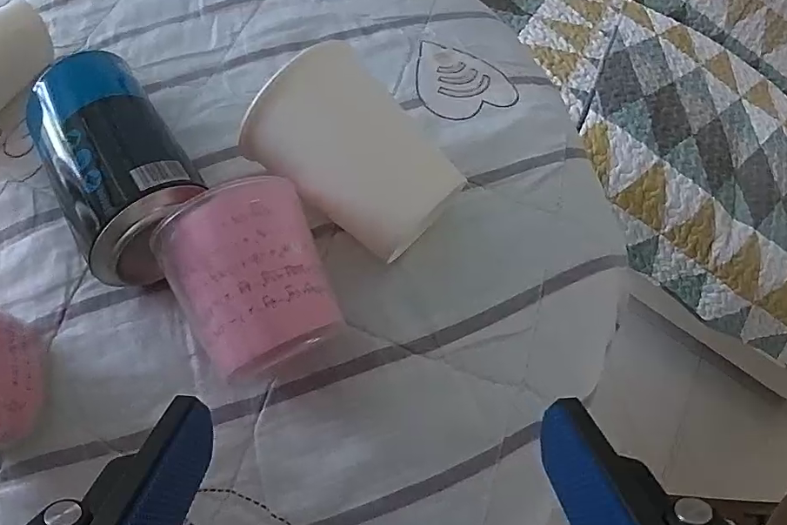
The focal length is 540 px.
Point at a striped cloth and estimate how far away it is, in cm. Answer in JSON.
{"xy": [371, 499], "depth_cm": 21.3}
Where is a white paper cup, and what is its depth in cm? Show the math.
Position in the image: (323, 125)
Opposite edges: (273, 77), (425, 229)
Span in pixels = sqrt((425 - 273)^2 + (229 - 77)^2) = 215 px
Real span ≈ 9.1 cm
Depth = focal length * real span / span in pixels = 540 * 9.1 / 215 = 22.9 cm
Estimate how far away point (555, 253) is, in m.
0.268
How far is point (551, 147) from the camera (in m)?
0.297
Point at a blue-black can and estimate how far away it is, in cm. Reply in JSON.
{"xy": [120, 172], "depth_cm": 19.9}
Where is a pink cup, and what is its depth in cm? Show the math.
Position in the image: (241, 259)
Opposite edges: (210, 189), (289, 356)
Span in pixels = sqrt((289 - 210)^2 + (356 - 189)^2) = 185 px
Real span ≈ 7.0 cm
Depth = focal length * real span / span in pixels = 540 * 7.0 / 185 = 20.4 cm
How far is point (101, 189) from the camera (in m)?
0.197
